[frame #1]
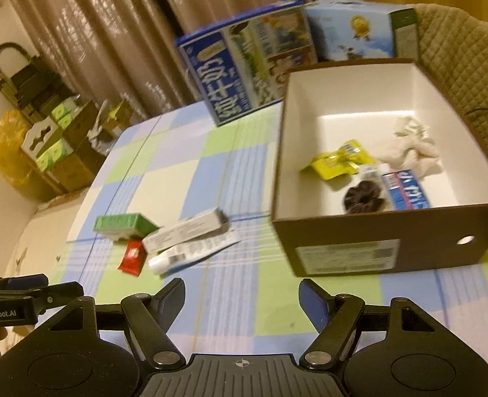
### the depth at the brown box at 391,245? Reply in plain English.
The brown box at 391,245 sits about 8.5 in away.

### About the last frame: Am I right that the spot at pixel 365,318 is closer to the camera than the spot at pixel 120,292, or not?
yes

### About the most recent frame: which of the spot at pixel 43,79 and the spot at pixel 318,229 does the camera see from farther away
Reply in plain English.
The spot at pixel 43,79 is further.

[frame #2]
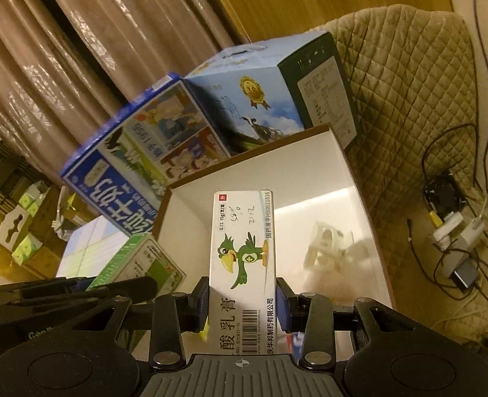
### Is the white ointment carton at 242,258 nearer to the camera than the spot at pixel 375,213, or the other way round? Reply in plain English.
Closer: the white ointment carton at 242,258

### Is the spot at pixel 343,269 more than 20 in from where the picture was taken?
no

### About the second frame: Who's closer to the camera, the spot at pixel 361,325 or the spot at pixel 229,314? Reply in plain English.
The spot at pixel 361,325 sits closer.

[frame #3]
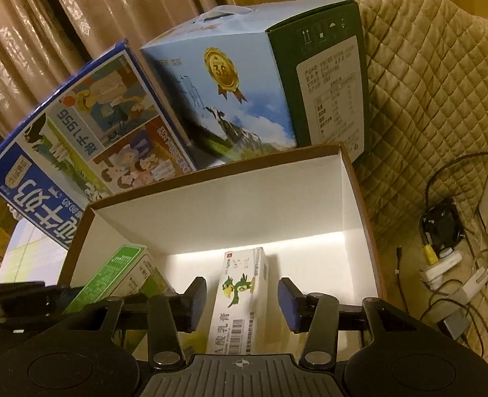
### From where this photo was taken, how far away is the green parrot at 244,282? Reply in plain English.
It's about 8.6 in away.

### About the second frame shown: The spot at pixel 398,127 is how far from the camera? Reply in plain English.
I'd say 18.9 in.

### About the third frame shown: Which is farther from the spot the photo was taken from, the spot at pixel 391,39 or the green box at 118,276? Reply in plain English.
My answer is the spot at pixel 391,39.

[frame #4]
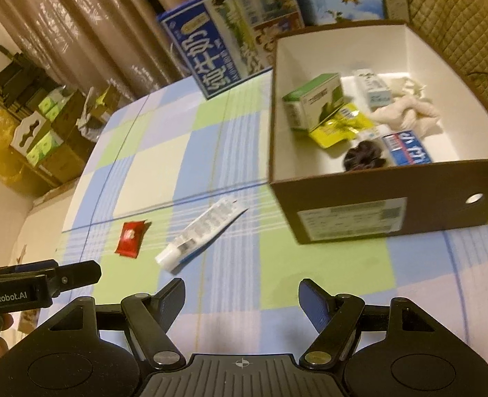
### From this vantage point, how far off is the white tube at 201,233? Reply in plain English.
About 13.5 in.

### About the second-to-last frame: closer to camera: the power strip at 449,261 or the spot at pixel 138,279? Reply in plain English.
The spot at pixel 138,279 is nearer the lens.

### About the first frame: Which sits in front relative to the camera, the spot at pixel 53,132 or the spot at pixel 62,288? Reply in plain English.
The spot at pixel 62,288 is nearer the lens.

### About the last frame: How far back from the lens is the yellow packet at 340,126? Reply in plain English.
It's roughly 13.7 in from the lens.

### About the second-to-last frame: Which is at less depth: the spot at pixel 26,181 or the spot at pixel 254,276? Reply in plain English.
The spot at pixel 254,276.

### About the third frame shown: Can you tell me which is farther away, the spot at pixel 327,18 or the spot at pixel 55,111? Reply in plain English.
That would be the spot at pixel 55,111.

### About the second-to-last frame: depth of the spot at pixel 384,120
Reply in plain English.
Roughly 13.8 in.

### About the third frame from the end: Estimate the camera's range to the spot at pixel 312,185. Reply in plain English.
I'd estimate 14.5 in.

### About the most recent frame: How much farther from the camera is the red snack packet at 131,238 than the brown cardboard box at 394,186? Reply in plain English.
That's about 7.7 in.

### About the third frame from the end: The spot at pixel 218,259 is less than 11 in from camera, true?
yes

